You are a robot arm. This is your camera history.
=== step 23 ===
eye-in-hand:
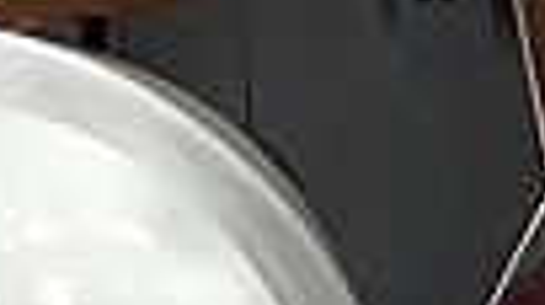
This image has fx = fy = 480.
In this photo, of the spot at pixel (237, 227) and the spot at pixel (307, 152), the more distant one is the spot at pixel (307, 152).
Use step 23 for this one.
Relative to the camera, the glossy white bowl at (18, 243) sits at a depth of 15 cm.
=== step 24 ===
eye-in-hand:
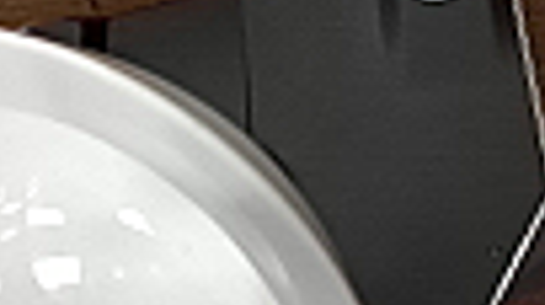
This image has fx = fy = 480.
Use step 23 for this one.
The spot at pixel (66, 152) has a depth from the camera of 14 cm.
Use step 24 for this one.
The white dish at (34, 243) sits 15 cm from the camera.
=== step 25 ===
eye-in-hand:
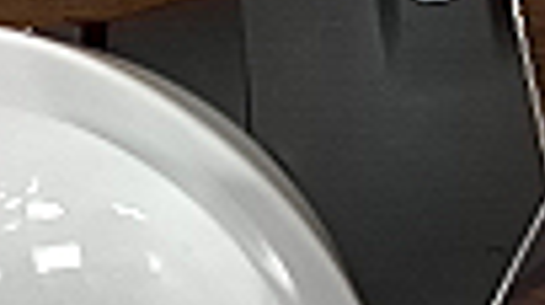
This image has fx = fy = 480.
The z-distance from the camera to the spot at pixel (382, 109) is 41 cm.
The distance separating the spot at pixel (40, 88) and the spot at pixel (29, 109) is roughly 1 cm.
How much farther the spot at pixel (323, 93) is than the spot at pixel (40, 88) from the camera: 29 cm.
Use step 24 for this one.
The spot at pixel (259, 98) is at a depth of 44 cm.
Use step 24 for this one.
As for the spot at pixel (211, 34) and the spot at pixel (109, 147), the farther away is the spot at pixel (211, 34).
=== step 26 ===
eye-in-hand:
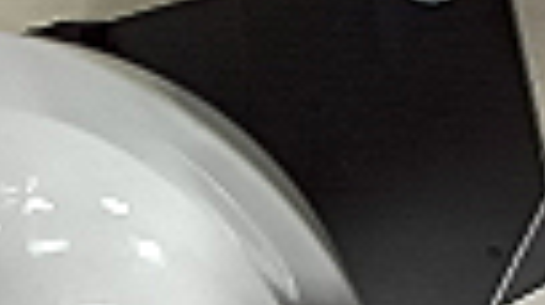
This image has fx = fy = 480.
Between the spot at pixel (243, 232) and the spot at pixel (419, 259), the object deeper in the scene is the spot at pixel (419, 259).
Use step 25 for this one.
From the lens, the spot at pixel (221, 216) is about 15 cm away.
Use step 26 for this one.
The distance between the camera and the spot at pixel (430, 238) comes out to 38 cm.
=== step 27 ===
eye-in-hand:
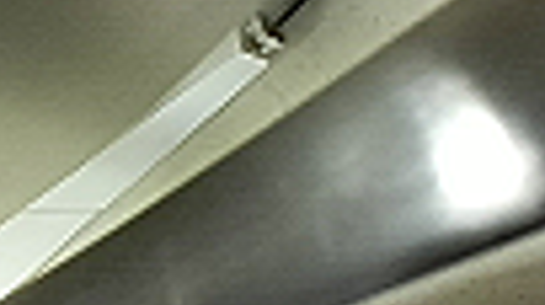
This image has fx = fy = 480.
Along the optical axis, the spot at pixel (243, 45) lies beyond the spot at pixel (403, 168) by 66 cm.
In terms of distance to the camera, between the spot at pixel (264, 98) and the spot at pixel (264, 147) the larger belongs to the spot at pixel (264, 98).
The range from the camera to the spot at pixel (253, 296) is 16 cm.
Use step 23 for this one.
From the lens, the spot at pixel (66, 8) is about 69 cm away.
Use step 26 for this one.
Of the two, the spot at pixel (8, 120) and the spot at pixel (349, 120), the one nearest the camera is the spot at pixel (8, 120).
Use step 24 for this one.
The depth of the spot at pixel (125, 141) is 13 cm.
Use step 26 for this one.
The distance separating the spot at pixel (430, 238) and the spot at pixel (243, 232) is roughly 27 cm.
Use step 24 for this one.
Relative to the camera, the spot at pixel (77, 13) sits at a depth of 66 cm.
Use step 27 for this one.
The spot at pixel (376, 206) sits 14 cm from the camera.
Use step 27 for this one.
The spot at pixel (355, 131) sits 14 cm from the camera.
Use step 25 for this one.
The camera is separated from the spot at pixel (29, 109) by 14 cm.
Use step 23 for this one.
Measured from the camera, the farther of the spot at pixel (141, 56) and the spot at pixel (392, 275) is the spot at pixel (141, 56).
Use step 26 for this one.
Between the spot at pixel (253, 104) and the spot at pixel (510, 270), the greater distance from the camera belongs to the spot at pixel (253, 104).
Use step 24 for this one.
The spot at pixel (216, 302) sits 15 cm from the camera.
